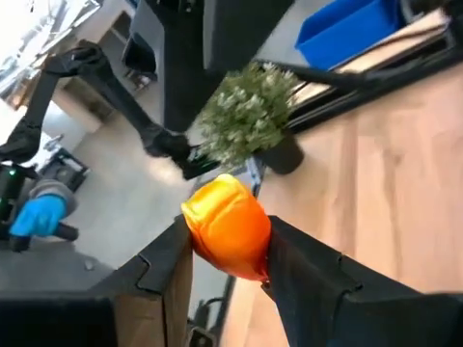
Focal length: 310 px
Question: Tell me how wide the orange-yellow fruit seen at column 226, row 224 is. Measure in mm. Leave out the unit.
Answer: 24

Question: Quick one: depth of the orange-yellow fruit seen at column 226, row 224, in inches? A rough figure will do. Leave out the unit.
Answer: 4

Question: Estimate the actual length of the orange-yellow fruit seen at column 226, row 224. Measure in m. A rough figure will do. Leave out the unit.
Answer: 0.04

